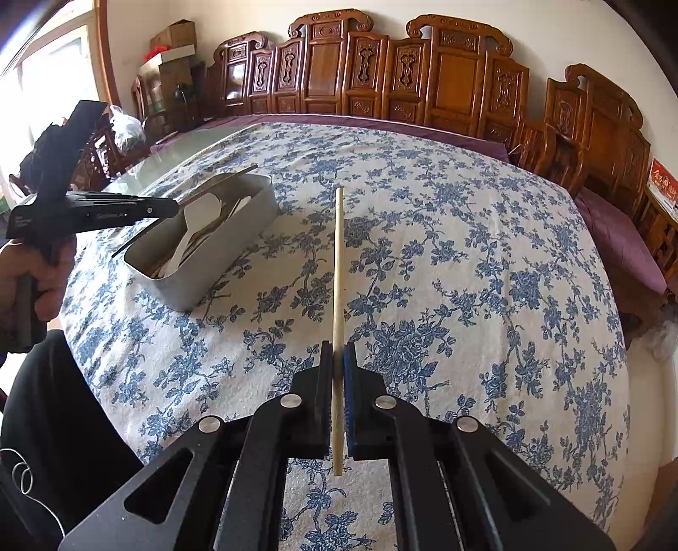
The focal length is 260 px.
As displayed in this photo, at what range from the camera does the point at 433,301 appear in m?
0.25

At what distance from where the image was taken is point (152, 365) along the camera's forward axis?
0.685 feet

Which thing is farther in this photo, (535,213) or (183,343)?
(535,213)

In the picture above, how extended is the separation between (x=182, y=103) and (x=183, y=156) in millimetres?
1314

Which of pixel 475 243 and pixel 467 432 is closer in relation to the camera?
pixel 467 432

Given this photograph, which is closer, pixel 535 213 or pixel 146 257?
pixel 146 257

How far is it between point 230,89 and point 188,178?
150.0 cm

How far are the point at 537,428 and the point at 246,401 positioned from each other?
257 mm

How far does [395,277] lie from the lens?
0.898 ft

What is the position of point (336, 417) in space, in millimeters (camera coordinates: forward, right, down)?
(113, -1, 62)

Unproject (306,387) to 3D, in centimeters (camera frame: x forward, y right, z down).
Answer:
(8.8, -1.1, 3.6)

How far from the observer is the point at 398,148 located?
0.53 m

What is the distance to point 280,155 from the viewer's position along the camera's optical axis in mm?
512

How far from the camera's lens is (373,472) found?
154 mm

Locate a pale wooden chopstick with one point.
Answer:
(338,263)

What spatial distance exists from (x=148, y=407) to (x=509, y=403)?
13.00 inches

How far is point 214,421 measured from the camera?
0.216 ft

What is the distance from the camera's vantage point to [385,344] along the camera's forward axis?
0.736 feet
